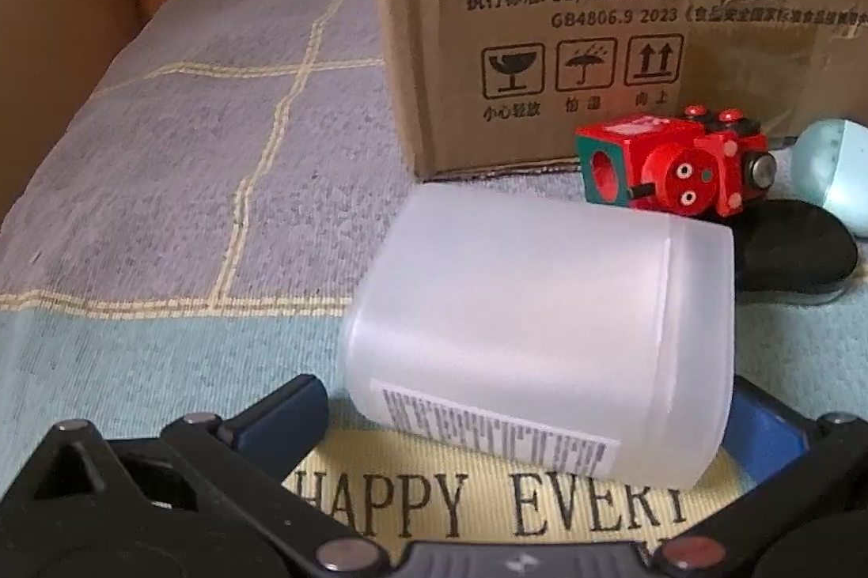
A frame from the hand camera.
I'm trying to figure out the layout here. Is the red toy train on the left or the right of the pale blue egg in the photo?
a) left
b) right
a
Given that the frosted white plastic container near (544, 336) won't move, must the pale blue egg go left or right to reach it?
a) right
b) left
b
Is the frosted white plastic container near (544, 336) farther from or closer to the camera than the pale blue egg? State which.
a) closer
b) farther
a
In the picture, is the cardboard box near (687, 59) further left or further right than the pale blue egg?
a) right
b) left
b
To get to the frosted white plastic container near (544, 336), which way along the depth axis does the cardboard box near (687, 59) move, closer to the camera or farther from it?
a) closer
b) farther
a
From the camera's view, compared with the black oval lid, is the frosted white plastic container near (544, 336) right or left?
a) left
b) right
a
